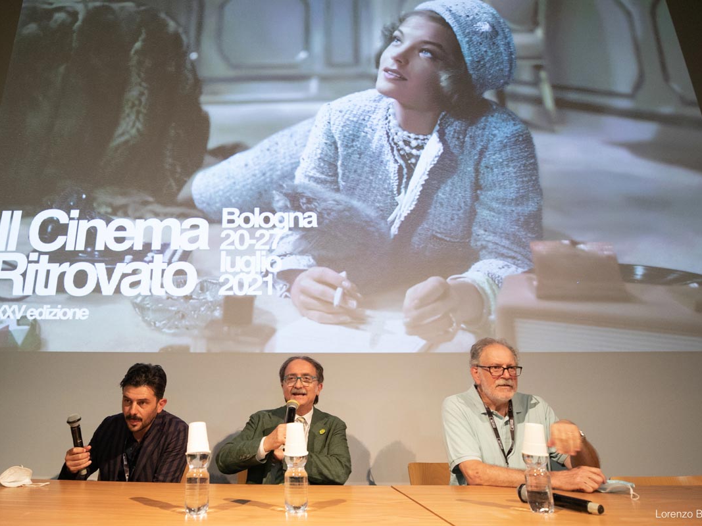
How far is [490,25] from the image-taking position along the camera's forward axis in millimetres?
3852

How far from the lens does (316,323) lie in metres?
3.42

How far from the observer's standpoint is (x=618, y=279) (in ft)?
11.4

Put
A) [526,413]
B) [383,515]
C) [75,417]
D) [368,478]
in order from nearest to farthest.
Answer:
[383,515] < [75,417] < [526,413] < [368,478]

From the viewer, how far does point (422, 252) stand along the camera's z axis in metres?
3.49

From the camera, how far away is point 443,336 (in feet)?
11.2

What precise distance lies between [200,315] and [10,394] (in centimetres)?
111

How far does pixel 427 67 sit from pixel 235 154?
1.26 metres

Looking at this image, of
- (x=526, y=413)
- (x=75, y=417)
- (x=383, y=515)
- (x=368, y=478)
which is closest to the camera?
(x=383, y=515)

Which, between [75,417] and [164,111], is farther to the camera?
[164,111]

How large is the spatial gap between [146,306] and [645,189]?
292cm

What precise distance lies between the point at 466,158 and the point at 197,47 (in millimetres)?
1819

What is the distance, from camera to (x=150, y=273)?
11.4 feet

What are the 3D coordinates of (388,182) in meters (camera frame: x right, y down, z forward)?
(0.21, -0.46, 3.59)

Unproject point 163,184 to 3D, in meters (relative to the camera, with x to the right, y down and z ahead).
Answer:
(-1.09, -0.46, 3.65)

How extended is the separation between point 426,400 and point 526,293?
2.63ft

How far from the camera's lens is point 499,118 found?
373 cm

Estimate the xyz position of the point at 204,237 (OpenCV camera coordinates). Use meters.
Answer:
(-0.82, -0.15, 3.53)

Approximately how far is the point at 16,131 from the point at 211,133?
116cm

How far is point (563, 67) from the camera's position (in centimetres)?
390

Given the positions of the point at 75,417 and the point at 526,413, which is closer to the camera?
the point at 75,417

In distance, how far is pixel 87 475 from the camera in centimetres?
266
